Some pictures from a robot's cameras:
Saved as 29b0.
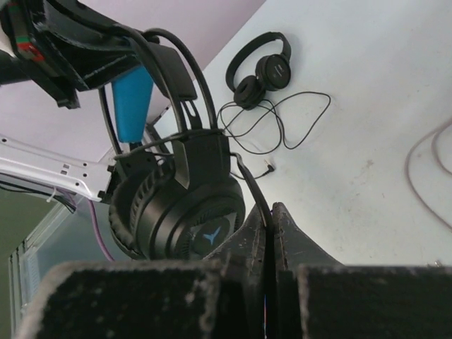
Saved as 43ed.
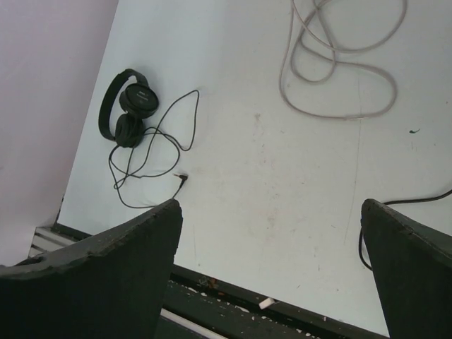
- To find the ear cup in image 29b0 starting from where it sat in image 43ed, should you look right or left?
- Right.
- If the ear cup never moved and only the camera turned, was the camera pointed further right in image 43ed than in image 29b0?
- Yes.
